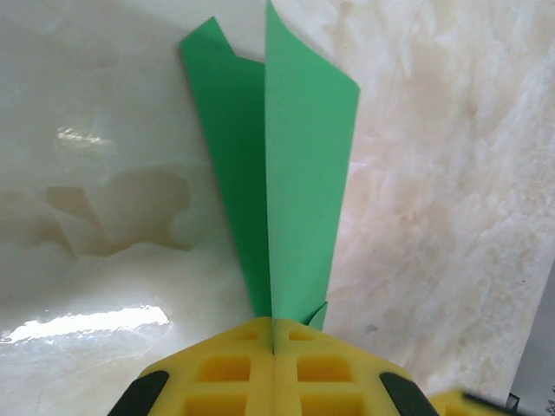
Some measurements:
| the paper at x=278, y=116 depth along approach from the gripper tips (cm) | 6 |
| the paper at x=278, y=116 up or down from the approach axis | up |
